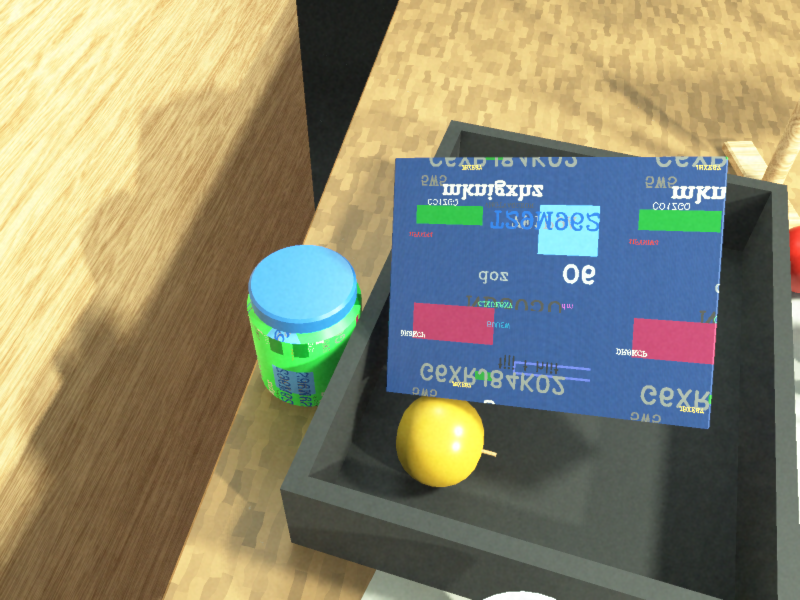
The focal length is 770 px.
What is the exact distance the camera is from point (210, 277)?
3.802 ft

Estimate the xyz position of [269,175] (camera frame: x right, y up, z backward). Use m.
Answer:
(-0.233, 0.223, -1.371)

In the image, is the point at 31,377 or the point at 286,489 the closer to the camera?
the point at 286,489

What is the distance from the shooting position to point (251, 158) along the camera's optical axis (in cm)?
126.2

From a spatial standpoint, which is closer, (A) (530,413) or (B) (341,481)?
(B) (341,481)

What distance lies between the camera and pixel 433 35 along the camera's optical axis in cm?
97.0

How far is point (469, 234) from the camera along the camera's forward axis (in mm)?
502

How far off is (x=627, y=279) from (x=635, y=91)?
501 mm

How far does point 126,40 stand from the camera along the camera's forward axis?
81.4cm

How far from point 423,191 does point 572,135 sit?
378 mm

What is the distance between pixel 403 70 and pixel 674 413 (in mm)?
590

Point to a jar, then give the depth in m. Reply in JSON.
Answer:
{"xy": [302, 319], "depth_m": 0.518}

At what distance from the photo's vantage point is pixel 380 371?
0.61m

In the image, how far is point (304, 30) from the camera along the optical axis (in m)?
2.56

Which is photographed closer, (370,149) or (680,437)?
(680,437)

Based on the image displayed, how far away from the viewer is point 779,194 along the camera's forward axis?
2.142 feet

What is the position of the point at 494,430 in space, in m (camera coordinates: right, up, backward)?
(0.071, -0.098, -0.576)

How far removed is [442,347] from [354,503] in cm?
11.9
